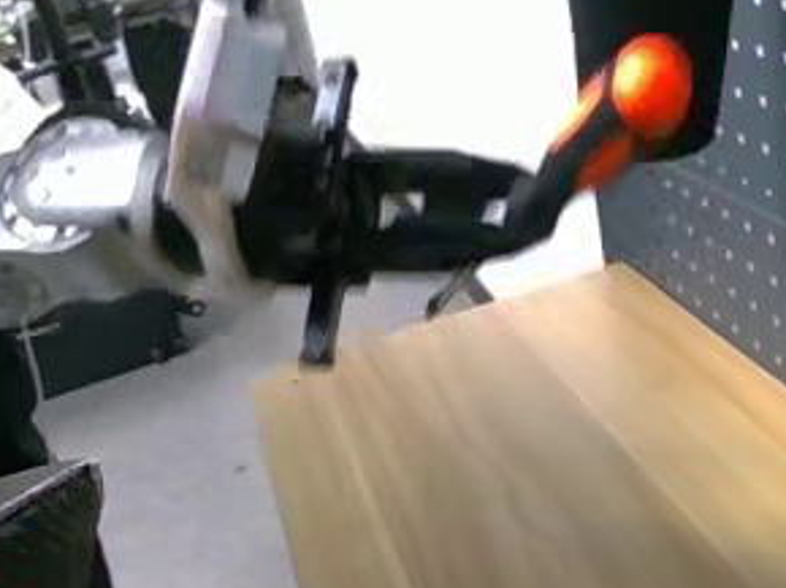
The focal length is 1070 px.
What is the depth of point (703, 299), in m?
0.689
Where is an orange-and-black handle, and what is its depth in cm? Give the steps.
Position in the image: (635, 104)
Opposite edges: (579, 104), (632, 161)
Size in pixels = √((632 − 579)² + (161 − 104)²) = 78 px
Real size ≈ 3.0 cm
Distance from the camera = focal length × real size / size in pixels = 1070 × 3.0 / 78 = 41.2 cm
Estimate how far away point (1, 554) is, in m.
0.077
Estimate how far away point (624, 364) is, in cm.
64.5
